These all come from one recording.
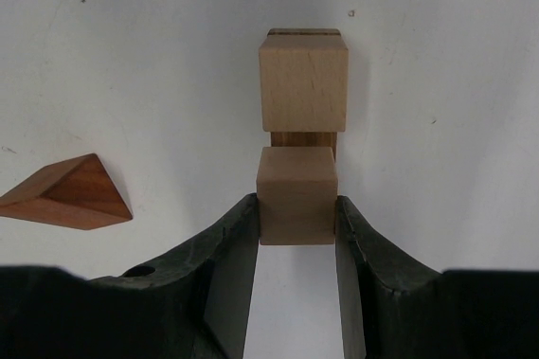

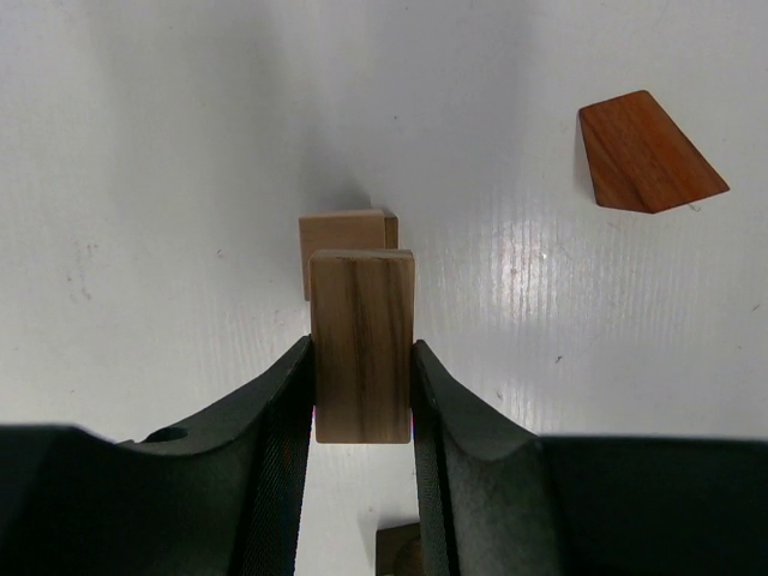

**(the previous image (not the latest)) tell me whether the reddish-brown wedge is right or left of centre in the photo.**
left

